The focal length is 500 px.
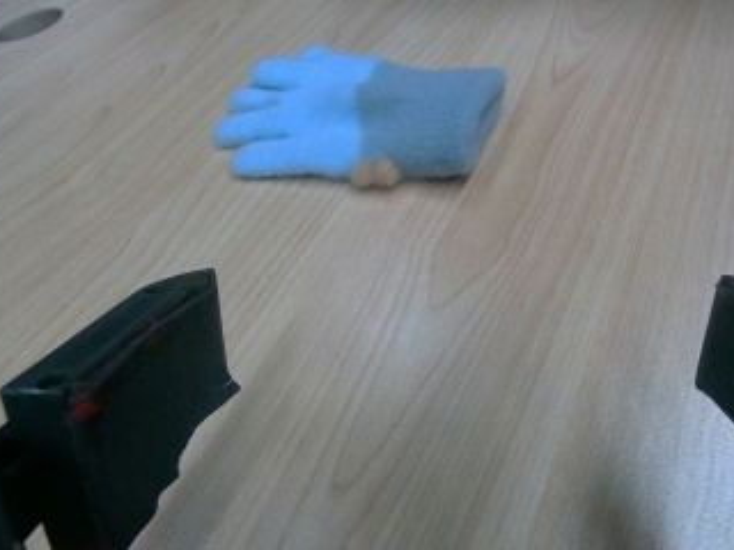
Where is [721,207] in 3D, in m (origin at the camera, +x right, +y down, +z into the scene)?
(0.118, -0.023, 0.154)

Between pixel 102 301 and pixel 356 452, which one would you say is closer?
pixel 356 452

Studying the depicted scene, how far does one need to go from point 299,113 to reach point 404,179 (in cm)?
6.0

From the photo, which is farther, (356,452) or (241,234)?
(241,234)

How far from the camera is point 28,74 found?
0.334 meters

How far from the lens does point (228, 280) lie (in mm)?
182

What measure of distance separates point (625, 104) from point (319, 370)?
162mm

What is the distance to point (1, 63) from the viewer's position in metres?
0.354

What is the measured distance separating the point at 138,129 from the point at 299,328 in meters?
0.164

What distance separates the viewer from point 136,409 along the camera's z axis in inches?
2.82

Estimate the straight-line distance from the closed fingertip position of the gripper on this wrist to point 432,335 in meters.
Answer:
0.038

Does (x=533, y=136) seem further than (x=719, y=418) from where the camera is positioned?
Yes

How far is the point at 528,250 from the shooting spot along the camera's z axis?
0.160 metres

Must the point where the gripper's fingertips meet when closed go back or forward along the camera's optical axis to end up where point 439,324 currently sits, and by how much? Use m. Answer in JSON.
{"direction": "forward", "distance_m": 0.039}

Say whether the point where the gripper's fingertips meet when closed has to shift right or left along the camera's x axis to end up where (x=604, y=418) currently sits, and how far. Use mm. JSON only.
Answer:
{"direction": "right", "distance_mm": 40}

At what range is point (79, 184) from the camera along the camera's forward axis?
0.792ft

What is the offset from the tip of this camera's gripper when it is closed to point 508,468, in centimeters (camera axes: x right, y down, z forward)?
(1.4, 4.1, 0.9)

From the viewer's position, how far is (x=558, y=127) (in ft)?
0.641

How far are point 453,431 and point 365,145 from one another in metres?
0.116

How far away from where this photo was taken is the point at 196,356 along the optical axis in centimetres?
8.7

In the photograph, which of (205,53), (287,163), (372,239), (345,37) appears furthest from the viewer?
(205,53)

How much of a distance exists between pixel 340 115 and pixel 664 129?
0.424 feet

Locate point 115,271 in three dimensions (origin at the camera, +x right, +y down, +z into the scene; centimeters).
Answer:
(-9.4, -0.1, 19.8)

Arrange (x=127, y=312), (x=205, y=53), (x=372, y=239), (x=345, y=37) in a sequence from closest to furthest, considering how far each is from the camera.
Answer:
(x=127, y=312)
(x=372, y=239)
(x=345, y=37)
(x=205, y=53)

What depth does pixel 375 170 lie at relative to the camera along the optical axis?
19.2cm

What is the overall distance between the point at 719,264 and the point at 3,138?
34.1 centimetres

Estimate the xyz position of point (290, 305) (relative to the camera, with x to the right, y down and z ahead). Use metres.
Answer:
(-0.025, 0.010, 0.168)
